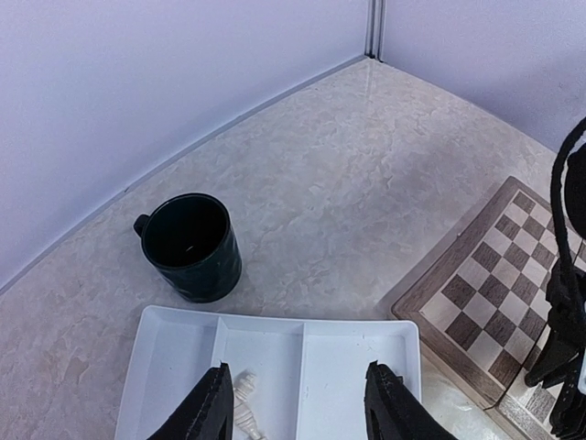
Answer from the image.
Along where the gripper points, the separation between its tips and the white tray at 309,364 is 0.136 m.
Relative to my fingers, the white tray at 309,364 is on my right.
